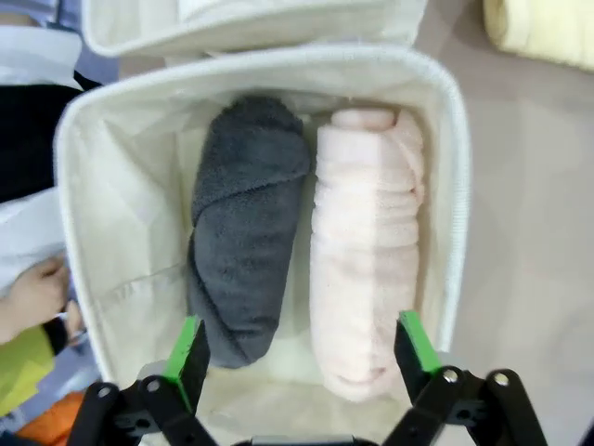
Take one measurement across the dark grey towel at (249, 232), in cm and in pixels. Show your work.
True span ≈ 7.4 cm
Opposite edges: (192, 220), (292, 242)
Span in pixels = √((292 − 192)² + (242 − 220)²) = 102 px
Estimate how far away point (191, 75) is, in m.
0.139
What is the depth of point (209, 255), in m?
0.238
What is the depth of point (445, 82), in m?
0.118
